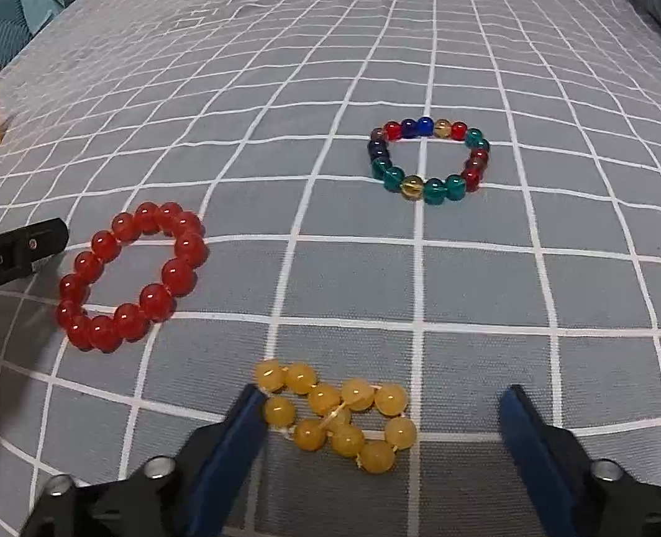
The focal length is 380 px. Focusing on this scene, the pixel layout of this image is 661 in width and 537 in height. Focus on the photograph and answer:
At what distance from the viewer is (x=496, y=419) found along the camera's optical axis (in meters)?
0.104

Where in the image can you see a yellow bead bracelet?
[337,423]

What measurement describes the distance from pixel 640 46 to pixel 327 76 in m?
0.454

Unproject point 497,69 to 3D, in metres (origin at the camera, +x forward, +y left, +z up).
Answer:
(0.248, -0.122, 0.158)

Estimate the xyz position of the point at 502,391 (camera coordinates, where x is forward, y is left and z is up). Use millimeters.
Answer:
(109, -54, -39)

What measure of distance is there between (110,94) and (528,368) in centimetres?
39.6

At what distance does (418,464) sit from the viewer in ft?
0.328

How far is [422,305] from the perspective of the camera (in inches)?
5.13

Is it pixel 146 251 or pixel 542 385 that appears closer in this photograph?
pixel 542 385

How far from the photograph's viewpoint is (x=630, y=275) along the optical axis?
0.410 feet

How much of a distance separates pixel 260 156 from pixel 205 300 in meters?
0.087

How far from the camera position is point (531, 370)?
0.111 meters

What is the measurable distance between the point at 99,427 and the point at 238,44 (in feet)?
1.132

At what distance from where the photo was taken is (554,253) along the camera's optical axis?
0.136 meters

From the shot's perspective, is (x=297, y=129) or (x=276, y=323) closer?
(x=276, y=323)

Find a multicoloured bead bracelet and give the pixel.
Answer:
(430, 161)

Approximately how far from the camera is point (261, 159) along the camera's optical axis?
19.0 cm

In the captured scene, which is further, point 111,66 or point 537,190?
point 111,66

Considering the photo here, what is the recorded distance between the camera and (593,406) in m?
0.100
